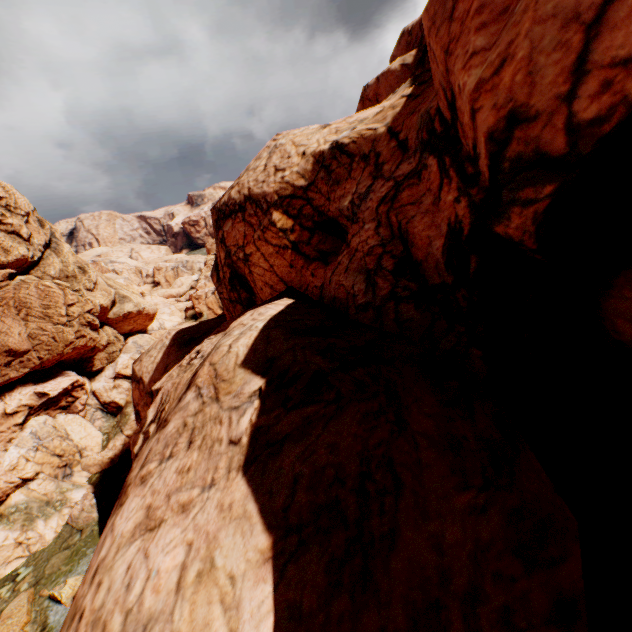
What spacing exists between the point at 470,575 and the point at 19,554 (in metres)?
37.3

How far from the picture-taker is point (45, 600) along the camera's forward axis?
21.7m

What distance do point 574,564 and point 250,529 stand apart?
426 cm

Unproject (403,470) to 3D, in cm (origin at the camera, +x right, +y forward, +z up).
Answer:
(131, 478, -231)

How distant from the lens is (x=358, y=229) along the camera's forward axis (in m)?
10.1

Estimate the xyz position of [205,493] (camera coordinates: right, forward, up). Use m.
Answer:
(-2.09, 6.04, -3.35)

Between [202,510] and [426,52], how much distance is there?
2332 cm

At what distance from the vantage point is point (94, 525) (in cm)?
2658

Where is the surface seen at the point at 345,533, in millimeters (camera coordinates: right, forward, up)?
(412, 4477, -3045)

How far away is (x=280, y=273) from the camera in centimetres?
1299

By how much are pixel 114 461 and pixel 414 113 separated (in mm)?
40172

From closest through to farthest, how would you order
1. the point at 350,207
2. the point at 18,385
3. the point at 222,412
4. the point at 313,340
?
the point at 222,412 → the point at 313,340 → the point at 350,207 → the point at 18,385

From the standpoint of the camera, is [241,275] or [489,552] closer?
[489,552]

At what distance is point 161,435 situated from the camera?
8367 millimetres

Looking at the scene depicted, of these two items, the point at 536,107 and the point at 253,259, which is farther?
the point at 253,259

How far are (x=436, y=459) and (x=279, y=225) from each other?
32.2 feet

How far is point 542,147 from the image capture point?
16.1 ft

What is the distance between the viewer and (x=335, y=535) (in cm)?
451

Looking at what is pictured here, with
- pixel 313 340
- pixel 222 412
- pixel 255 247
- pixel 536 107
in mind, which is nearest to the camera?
pixel 536 107

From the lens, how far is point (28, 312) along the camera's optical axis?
101 ft

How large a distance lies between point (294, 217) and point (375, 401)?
8.30 meters

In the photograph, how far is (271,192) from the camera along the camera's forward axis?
40.3 feet
